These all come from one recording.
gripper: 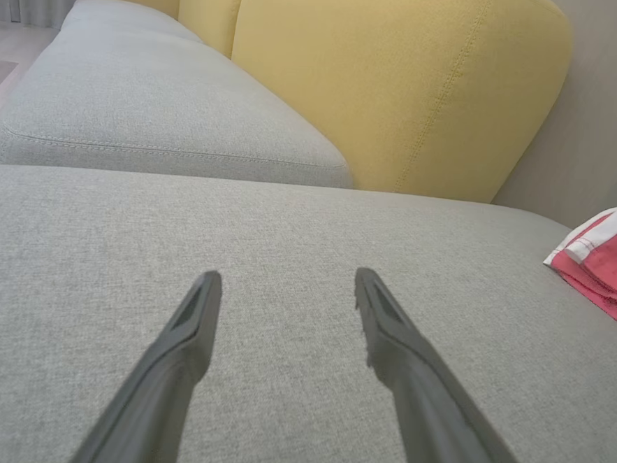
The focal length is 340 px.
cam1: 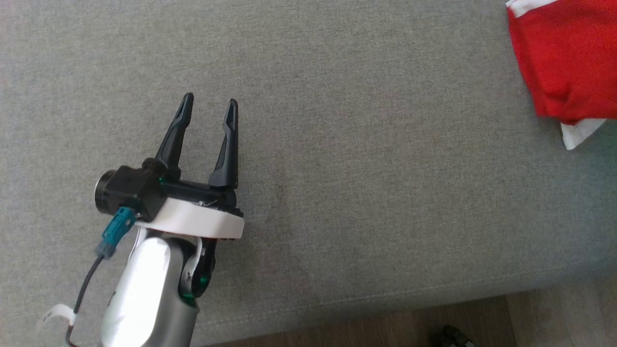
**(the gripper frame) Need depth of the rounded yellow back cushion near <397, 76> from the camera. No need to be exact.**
62cm

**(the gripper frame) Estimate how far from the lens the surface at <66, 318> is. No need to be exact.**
15cm

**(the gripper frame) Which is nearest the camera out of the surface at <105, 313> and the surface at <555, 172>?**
The surface at <105, 313>

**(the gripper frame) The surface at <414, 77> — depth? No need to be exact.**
59cm

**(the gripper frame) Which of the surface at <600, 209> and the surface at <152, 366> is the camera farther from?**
The surface at <600, 209>

